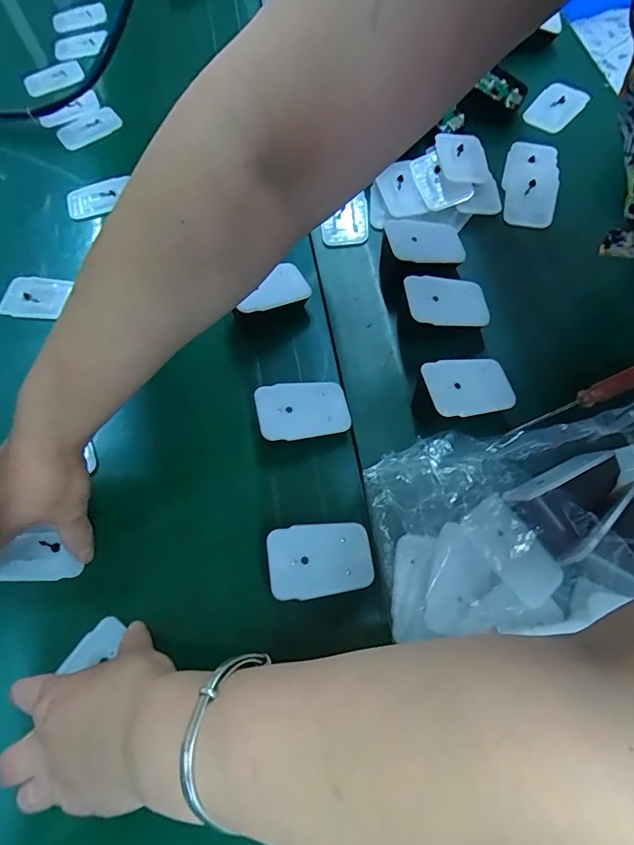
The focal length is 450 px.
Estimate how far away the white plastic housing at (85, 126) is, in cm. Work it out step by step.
Opposite edges: (59, 141), (118, 115)
Real size ~ 7.7 cm
Size in the image = sqrt((118 - 59)**2 + (141 - 115)**2) = 64 px
Distance = focal length * real size / size in the image = 450 * 7.7 / 64 = 54.1 cm
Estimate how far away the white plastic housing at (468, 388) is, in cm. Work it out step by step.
Opposite edges: (426, 388), (511, 388)
Real size ~ 6.3 cm
Size in the image = 511 - 426 = 85 px
Distance = focal length * real size / size in the image = 450 * 6.3 / 85 = 33.4 cm
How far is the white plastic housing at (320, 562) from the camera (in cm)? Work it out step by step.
Opposite edges: (267, 562), (373, 562)
Real size ~ 7.0 cm
Size in the image = 373 - 267 = 106 px
Distance = focal length * real size / size in the image = 450 * 7.0 / 106 = 29.7 cm
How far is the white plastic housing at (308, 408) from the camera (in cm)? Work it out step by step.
Opposite edges: (257, 417), (347, 403)
Real size ~ 6.9 cm
Size in the image = sqrt((347 - 257)**2 + (417 - 403)**2) = 91 px
Distance = focal length * real size / size in the image = 450 * 6.9 / 91 = 34.1 cm
